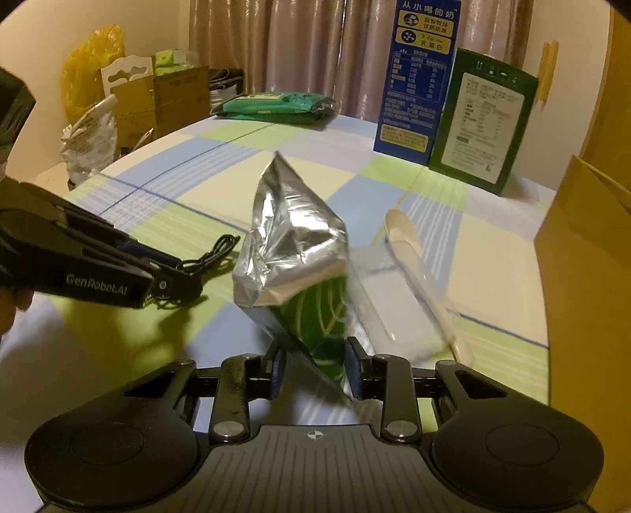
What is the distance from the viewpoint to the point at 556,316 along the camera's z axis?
0.19 meters

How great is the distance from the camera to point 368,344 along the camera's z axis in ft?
0.62

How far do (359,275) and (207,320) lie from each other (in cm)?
12.0

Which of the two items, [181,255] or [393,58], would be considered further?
[393,58]

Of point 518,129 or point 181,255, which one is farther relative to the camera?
point 518,129

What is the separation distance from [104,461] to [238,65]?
1.82 meters

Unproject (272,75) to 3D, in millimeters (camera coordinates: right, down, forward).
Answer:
(-216, -1040, 1301)

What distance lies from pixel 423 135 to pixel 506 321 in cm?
30.6

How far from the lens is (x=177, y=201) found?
29.7 centimetres

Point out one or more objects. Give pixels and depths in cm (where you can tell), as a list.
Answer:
- pale spoon (400, 231): 25.6 cm
- silver foil pouch (292, 252)

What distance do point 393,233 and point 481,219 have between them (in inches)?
6.09

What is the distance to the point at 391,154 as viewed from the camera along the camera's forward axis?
0.43m

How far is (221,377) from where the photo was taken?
8.1 cm

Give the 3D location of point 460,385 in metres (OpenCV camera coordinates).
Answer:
(0.041, 0.031, 0.070)

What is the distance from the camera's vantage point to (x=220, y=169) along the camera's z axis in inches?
14.00

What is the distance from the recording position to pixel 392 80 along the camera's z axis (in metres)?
0.35

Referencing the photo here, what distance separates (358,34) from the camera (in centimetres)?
101.7

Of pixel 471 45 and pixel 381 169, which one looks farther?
pixel 471 45
